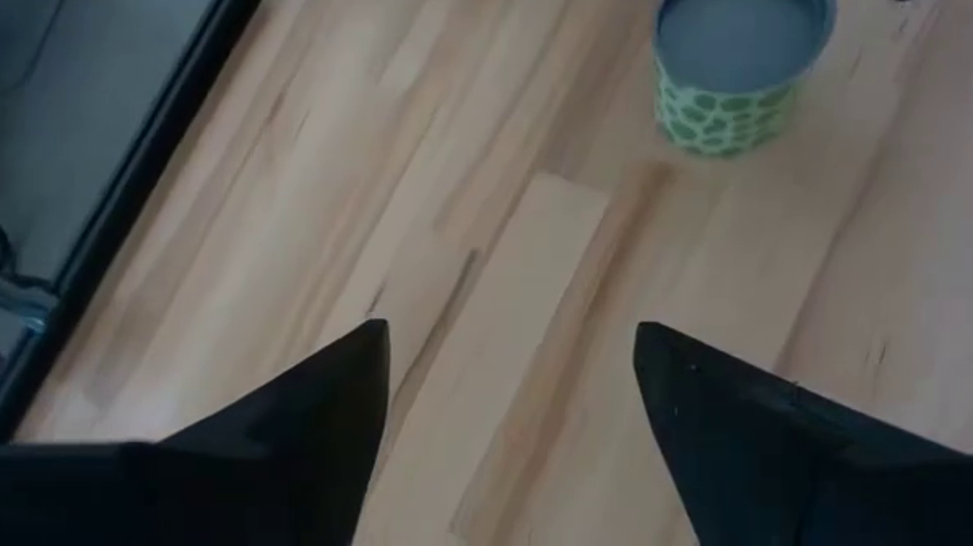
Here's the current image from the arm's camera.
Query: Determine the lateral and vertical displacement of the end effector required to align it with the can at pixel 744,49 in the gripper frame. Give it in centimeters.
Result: 9.6 cm right; 6.3 cm up.
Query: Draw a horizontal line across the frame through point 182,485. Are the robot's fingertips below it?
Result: No.
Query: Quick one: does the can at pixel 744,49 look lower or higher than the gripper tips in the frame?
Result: Higher.
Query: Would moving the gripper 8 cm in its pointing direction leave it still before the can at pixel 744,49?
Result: Yes.
